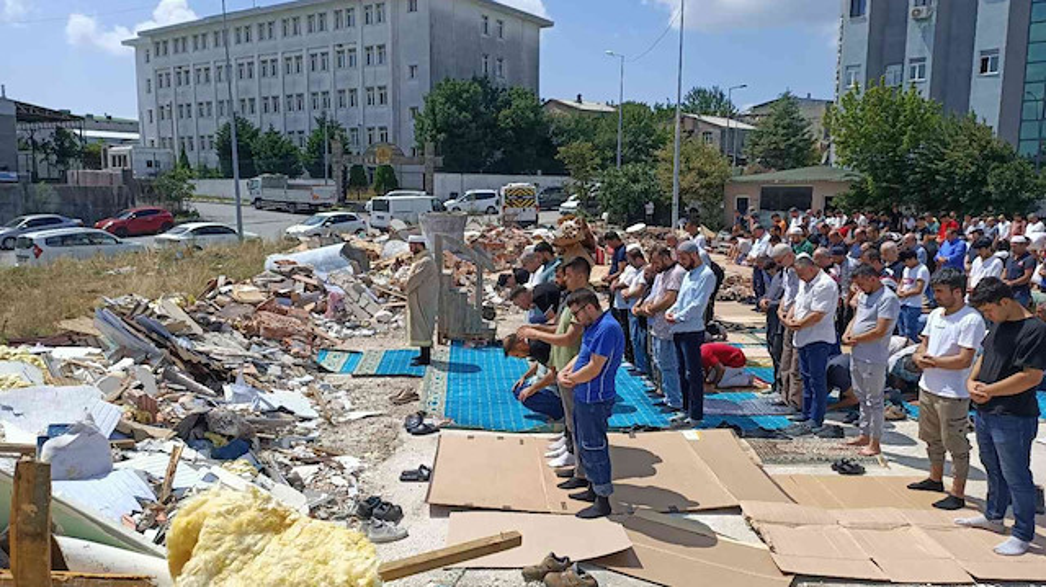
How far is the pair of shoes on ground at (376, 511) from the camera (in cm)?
606.6
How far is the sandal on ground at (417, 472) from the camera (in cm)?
691.2
